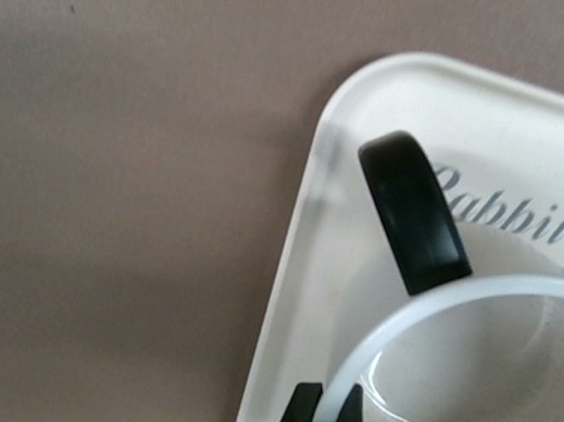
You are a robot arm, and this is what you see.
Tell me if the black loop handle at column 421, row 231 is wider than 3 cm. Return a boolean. false
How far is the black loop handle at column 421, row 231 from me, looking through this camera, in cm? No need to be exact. 13
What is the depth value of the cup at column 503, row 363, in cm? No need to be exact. 21
